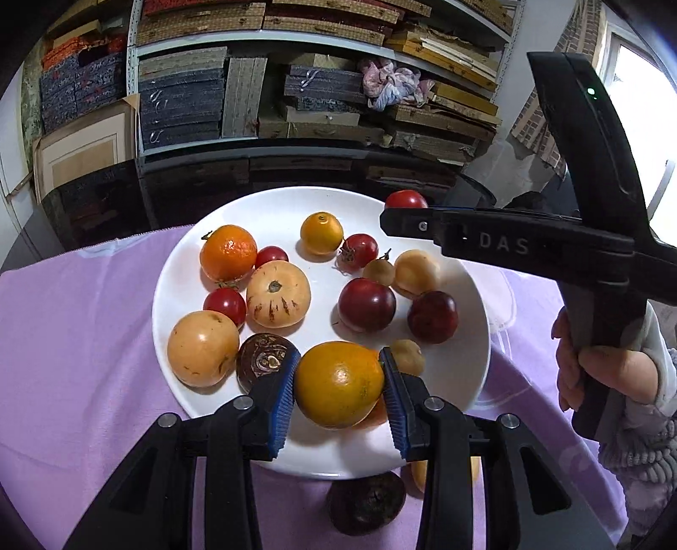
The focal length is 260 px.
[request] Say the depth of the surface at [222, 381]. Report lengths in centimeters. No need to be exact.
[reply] about 14cm
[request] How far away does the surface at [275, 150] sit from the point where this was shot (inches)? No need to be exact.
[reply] about 42in
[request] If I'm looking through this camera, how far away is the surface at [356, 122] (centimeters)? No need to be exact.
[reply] about 108cm
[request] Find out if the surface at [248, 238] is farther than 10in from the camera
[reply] no
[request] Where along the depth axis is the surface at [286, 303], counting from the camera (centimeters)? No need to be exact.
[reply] about 16cm
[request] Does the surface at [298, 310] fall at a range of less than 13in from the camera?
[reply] yes
